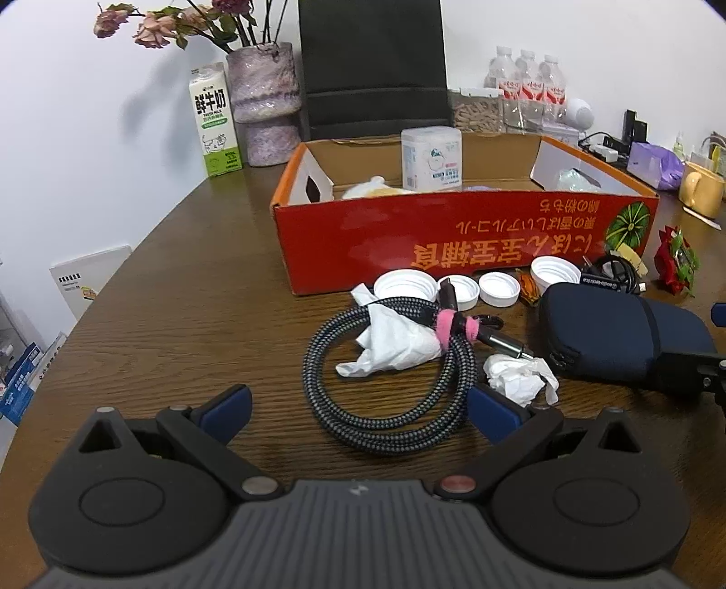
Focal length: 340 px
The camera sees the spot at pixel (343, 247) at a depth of 22.4 cm.
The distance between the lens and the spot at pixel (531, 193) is 20.3 cm.
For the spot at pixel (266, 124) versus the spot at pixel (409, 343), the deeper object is the spot at pixel (266, 124).
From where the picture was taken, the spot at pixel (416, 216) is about 21.2 cm away.
